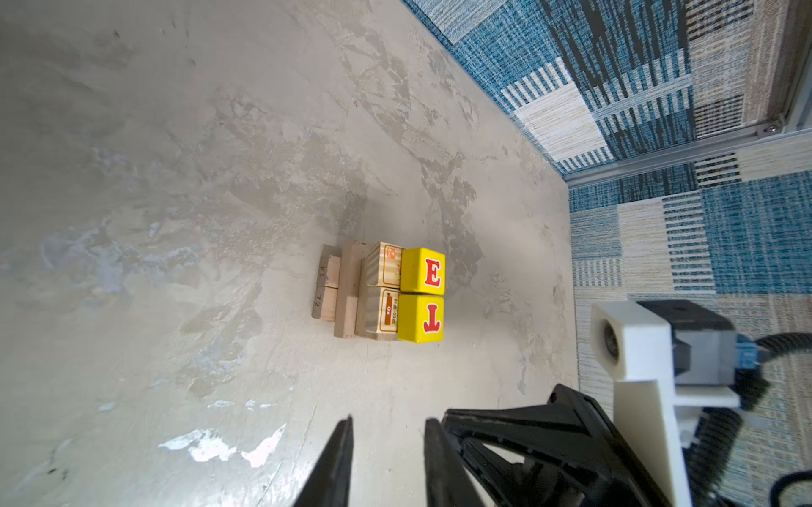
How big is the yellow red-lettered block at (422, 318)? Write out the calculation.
Actual span ≈ 3.4 cm
Endpoints: (397, 317), (443, 319)
Span in the image = √((443 - 397)² + (319 - 317)²) = 46 px
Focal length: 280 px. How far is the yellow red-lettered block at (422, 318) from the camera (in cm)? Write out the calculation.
Distance from the camera = focal length · actual span / span in the image = 280 · 3.4 / 46 = 20.7 cm
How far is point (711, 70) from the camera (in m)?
0.475
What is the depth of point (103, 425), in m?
0.151
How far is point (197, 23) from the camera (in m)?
0.201
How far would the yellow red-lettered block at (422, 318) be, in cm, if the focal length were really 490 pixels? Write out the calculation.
Distance from the camera = focal length · actual span / span in the image = 490 · 3.4 / 46 = 36.2 cm
